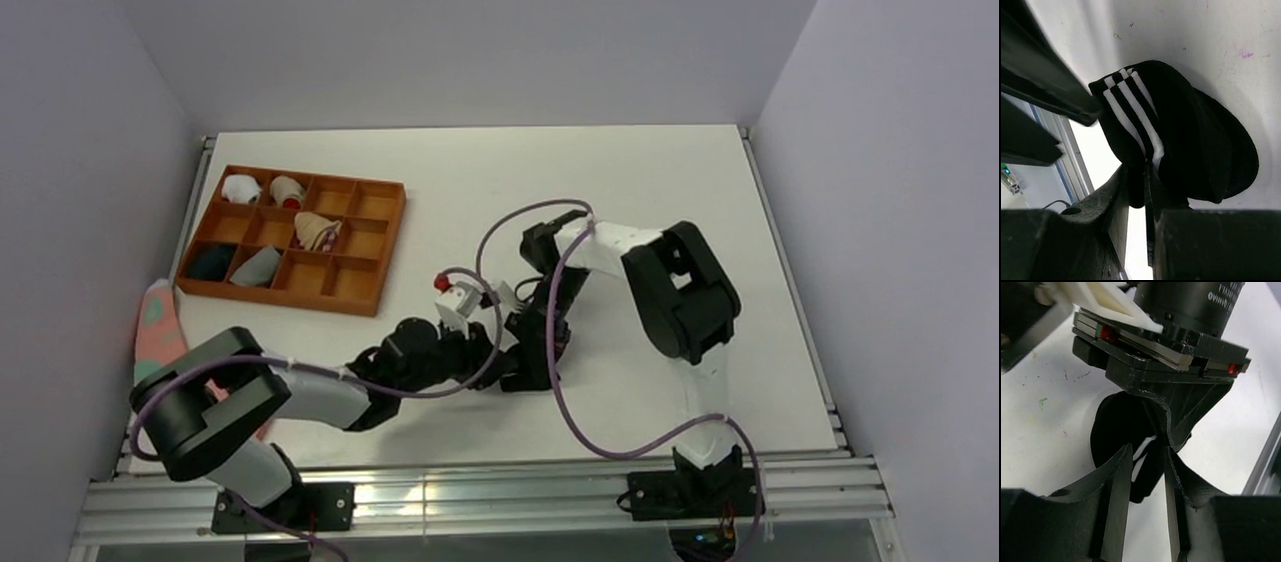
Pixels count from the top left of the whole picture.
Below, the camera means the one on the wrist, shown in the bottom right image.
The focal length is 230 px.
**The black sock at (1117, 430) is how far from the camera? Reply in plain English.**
The black sock at (1117, 430) sits about 20.0 cm away.

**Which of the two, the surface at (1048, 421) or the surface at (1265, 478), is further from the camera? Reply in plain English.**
Looks like the surface at (1265, 478).

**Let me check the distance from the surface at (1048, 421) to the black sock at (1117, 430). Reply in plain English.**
About 5.5 cm apart.

